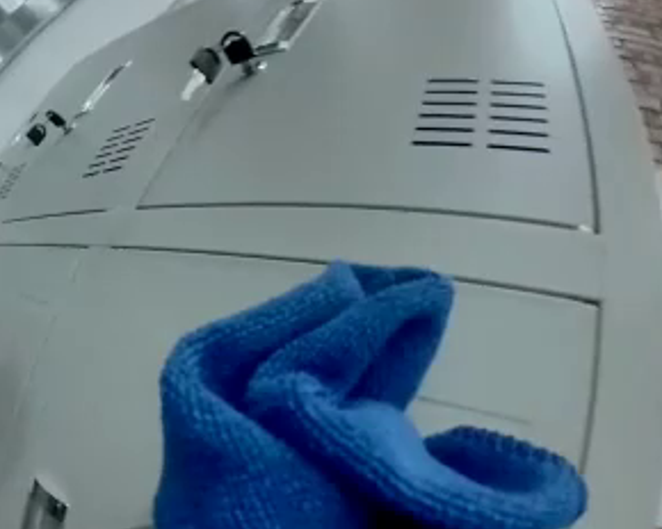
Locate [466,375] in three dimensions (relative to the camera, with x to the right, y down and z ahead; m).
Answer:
(0.046, 0.036, 0.108)

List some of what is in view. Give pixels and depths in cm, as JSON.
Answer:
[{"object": "cloth", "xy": [318, 457], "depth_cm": 5.4}]

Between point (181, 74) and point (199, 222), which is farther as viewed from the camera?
point (181, 74)

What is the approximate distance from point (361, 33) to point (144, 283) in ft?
0.790

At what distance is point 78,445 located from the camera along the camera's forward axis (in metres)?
0.138

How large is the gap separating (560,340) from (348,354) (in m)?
0.082

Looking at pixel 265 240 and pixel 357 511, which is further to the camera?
pixel 265 240

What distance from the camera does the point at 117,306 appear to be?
0.177m

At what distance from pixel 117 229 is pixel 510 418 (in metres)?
0.248

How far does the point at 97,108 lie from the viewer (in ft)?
1.243

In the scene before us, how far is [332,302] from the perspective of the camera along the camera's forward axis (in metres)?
0.085

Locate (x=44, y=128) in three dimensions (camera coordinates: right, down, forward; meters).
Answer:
(-0.351, -0.184, 0.354)

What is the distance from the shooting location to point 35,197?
0.315 metres

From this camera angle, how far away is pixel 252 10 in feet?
1.209

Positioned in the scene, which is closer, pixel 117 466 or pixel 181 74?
pixel 117 466

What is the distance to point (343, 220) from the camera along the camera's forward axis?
0.158 m

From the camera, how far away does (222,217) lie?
184 millimetres

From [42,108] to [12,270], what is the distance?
52.0cm
